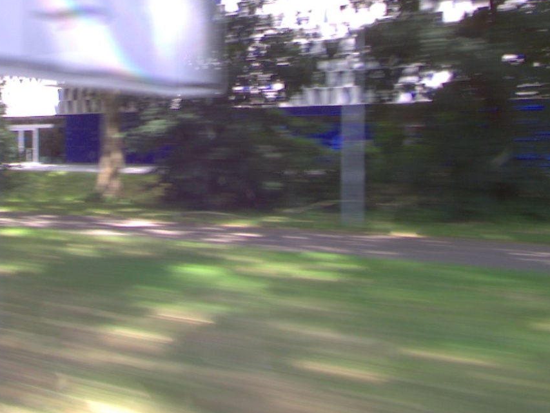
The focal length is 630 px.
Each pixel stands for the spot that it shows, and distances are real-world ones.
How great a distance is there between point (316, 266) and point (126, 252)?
2.30 meters

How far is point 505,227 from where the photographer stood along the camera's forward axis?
14.6m

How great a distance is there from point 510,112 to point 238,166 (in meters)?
6.86

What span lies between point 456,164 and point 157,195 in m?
13.0

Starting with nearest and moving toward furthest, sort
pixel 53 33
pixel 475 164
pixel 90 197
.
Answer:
pixel 53 33 → pixel 475 164 → pixel 90 197

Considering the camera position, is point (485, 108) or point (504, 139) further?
point (485, 108)

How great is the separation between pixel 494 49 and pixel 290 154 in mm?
5590

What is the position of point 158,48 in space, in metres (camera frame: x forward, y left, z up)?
(4.80, 0.90, 1.18)

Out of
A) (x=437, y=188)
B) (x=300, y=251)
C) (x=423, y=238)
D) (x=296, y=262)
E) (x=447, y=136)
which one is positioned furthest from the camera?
(x=447, y=136)

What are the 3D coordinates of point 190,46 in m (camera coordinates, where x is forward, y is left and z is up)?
(5.20, 0.71, 1.29)

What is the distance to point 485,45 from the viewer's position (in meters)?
14.5

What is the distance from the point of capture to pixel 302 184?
20403mm

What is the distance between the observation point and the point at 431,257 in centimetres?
992

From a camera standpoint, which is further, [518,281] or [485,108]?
[485,108]

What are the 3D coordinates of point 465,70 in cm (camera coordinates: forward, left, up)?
(1394, -387, 273)

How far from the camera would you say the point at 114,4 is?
14.1 ft

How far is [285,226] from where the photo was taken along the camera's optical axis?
45.8 feet

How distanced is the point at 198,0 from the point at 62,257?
3307 millimetres

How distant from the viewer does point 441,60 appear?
13527 millimetres

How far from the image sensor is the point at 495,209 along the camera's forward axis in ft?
51.7

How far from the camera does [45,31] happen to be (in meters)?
3.75

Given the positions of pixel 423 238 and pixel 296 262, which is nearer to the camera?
pixel 296 262

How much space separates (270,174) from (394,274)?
10310 millimetres
